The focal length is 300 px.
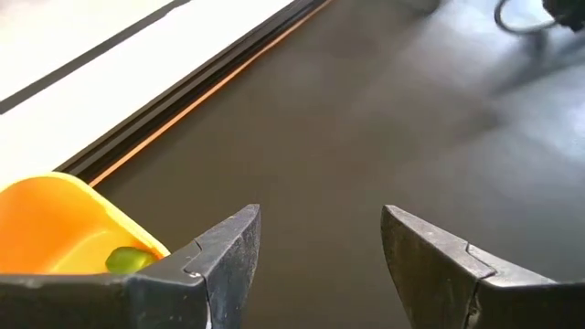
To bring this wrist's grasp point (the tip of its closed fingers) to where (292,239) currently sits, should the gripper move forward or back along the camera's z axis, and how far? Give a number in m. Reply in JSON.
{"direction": "forward", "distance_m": 0.160}

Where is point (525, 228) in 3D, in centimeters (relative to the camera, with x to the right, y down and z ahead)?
(22.6, 6.0, 28.8)

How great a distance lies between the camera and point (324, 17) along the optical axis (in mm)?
413

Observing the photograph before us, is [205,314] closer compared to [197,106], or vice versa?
[205,314]

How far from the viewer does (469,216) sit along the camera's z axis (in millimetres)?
290

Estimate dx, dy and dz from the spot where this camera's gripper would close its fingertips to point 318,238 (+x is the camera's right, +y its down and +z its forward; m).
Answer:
(0.011, 0.046, 0.162)

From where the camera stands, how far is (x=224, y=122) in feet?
1.057

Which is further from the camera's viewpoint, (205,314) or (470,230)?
(470,230)

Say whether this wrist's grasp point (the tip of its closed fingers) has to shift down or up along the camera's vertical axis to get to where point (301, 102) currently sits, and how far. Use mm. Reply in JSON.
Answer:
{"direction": "up", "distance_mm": 93}

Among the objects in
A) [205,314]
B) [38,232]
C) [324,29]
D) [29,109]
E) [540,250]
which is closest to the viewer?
[205,314]

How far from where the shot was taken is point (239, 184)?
291 millimetres

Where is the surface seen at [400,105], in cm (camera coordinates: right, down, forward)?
(12.5, -7.3, 34.9)

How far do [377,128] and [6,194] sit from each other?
32.0cm

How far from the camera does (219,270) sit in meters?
0.066

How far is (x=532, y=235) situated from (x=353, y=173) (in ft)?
0.599

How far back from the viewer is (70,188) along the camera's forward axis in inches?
7.95

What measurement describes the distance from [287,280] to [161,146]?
18.4 centimetres

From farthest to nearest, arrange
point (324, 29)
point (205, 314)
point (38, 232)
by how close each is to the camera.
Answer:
point (324, 29)
point (38, 232)
point (205, 314)

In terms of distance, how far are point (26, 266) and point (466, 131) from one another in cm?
43.6

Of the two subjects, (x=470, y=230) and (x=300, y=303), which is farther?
(x=470, y=230)

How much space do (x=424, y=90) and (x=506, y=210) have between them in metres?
0.162

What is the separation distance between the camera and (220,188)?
11.32 inches

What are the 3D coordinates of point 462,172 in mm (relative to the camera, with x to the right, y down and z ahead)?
(177, 5, 312)

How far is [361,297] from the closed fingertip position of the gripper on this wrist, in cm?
17.5

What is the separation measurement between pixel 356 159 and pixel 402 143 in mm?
58

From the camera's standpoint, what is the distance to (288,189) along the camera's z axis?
29.2 cm

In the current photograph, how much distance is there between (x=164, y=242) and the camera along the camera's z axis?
261 mm
